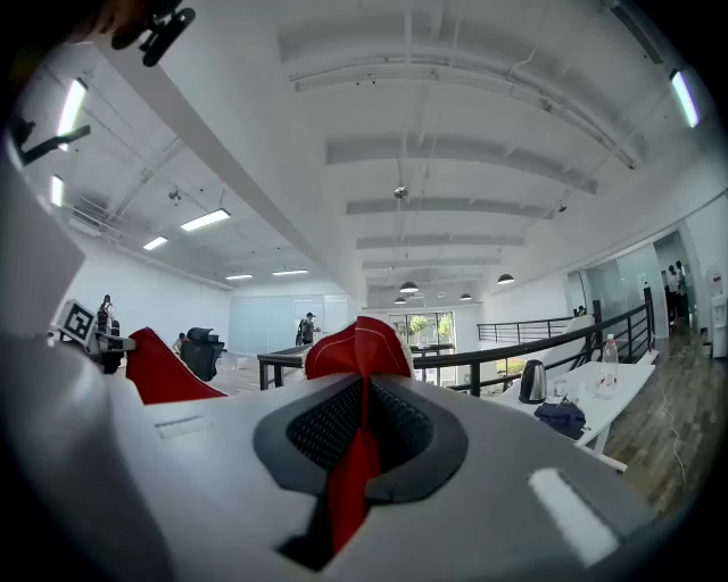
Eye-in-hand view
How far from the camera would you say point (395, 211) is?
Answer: Roughly 139.1 in from the viewpoint.
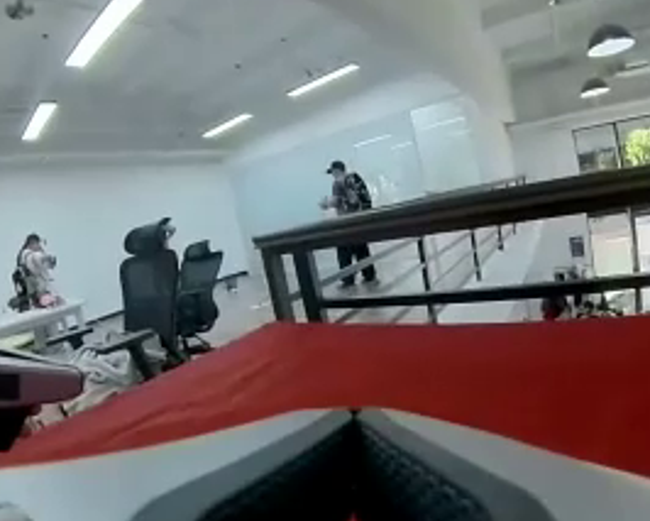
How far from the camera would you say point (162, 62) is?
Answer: Roughly 193.1 in from the viewpoint.
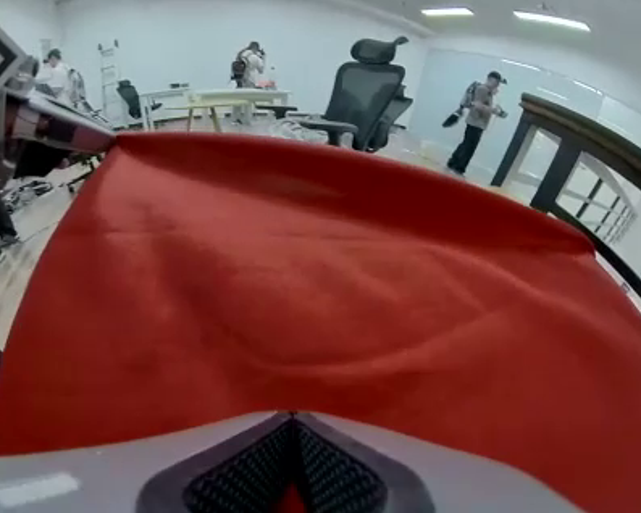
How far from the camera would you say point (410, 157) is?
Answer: Roughly 170.7 in from the viewpoint.
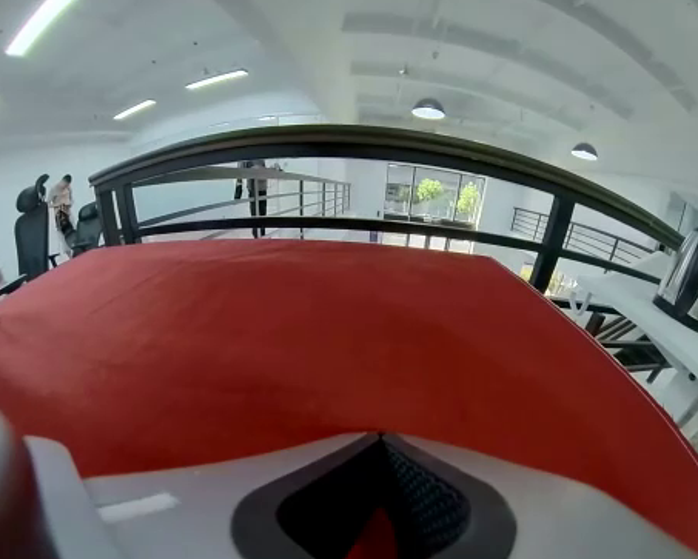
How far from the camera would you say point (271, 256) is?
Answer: Roughly 15.8 in from the viewpoint.
